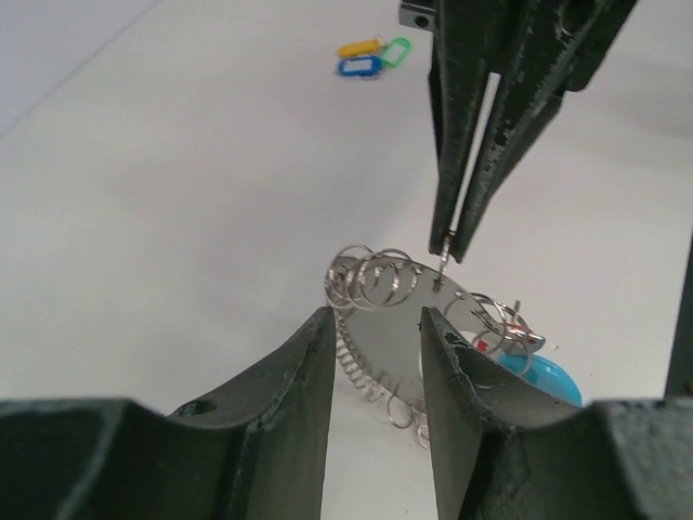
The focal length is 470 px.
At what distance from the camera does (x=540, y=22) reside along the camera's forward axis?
0.394 feet

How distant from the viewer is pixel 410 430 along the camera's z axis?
29.7cm

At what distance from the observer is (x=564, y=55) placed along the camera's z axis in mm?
125

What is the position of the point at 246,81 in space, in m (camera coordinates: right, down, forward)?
(-0.111, -0.200, 0.536)

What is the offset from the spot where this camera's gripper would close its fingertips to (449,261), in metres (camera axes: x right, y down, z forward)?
(0.071, -0.017, 0.210)

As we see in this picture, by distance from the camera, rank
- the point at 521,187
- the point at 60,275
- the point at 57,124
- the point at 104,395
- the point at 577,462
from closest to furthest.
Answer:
1. the point at 577,462
2. the point at 104,395
3. the point at 521,187
4. the point at 60,275
5. the point at 57,124

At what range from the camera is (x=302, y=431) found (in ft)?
0.283

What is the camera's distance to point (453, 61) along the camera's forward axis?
0.431ft

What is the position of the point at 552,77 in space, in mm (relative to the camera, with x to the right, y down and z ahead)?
(59, -52, 129)

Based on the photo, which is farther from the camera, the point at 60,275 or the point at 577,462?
the point at 60,275

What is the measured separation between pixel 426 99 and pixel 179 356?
32.9 centimetres

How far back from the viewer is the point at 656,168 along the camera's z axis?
0.367m

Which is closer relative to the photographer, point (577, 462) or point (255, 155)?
point (577, 462)

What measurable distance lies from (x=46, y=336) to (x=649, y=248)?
1.573ft

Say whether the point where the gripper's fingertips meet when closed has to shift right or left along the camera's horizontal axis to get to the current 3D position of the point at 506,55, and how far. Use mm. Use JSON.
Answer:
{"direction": "right", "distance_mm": 35}

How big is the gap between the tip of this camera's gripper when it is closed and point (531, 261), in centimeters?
23.6

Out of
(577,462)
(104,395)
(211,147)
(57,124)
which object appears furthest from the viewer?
(57,124)

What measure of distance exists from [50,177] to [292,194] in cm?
27.1

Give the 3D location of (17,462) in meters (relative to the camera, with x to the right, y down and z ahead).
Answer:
(-0.022, 0.014, 0.033)

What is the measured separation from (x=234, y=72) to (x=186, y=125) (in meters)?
0.092

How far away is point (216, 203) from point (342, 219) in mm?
125

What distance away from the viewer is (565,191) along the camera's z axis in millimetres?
372

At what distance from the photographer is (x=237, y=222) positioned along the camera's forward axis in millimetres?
423

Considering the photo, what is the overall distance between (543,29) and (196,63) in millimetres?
540

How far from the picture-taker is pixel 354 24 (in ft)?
1.842

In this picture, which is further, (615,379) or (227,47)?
(227,47)

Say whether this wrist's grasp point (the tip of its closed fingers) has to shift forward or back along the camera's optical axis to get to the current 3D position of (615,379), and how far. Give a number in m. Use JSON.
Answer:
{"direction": "forward", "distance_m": 0.138}
